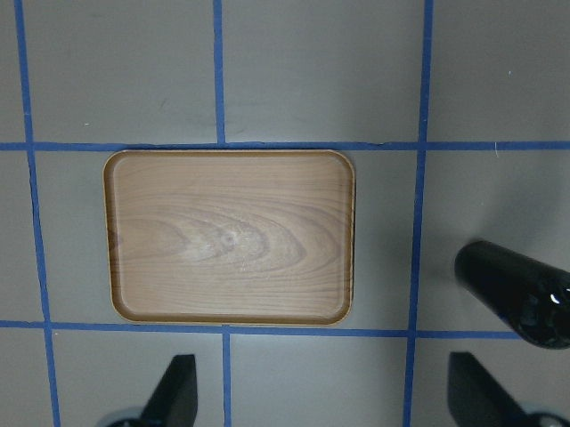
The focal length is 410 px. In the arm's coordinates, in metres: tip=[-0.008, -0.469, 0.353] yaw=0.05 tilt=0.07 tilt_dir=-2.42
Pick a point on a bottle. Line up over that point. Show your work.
Bottle: pixel (517, 294)
Where the gripper would land: (313, 217)
Offset right in the picture ≈ 0.183 m
Offset up in the picture ≈ -0.049 m
Picture right, in the arm's axes = (cos(yaw), sin(yaw)) = (cos(0.05), sin(0.05)) = (0.999, 0.050)
Picture up, in the arm's axes = (-sin(yaw), cos(yaw)) = (-0.050, 0.999)
Move = offset right * picture right + offset up * picture up = 0.183 * (0.999, 0.050) + (-0.049) * (-0.050, 0.999) = (0.185, -0.040) m
New position = tip + move = (-0.008, -0.469) + (0.185, -0.040) = (0.177, -0.509) m
Length of the move = sqrt(0.185^2 + (-0.040)^2) = 0.189 m
Already lined up (within 0.02 m)? 0.189 >= 0.02, so no
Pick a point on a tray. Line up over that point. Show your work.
Tray: pixel (231, 236)
Where the gripper would land: (313, 217)
Offset right in the picture ≈ -0.105 m
Offset up in the picture ≈ -0.023 m
Picture right, in the arm's axes = (cos(yaw), sin(yaw)) = (cos(0.05), sin(0.05)) = (0.999, 0.050)
Picture up, in the arm's axes = (-sin(yaw), cos(yaw)) = (-0.050, 0.999)
Move = offset right * picture right + offset up * picture up = -0.105 * (0.999, 0.050) + (-0.023) * (-0.050, 0.999) = (-0.104, -0.028) m
New position = tip + move = (-0.008, -0.469) + (-0.104, -0.028) = (-0.112, -0.497) m
Length of the move = sqrt((-0.104)^2 + (-0.028)^2) = 0.108 m
Already lined up (within 0.02 m)? 0.108 >= 0.02, so no
